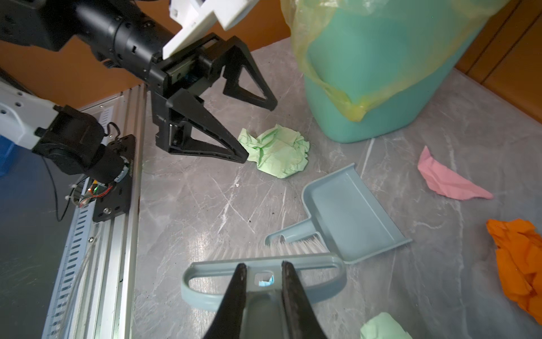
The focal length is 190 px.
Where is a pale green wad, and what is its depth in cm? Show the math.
Position in the image: (279, 152)
Opposite edges: (238, 135), (308, 162)
Size in the image = √((308 − 238)² + (162 − 135)²) = 75 px
Physical size ≈ 14.6 cm
Depth = focal length × physical size ÷ size in the image = 190 × 14.6 ÷ 75 = 37.0 cm
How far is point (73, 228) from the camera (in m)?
0.38
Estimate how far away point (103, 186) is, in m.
0.40
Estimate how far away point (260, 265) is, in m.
0.09
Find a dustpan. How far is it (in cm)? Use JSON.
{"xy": [351, 211], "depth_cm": 29.8}
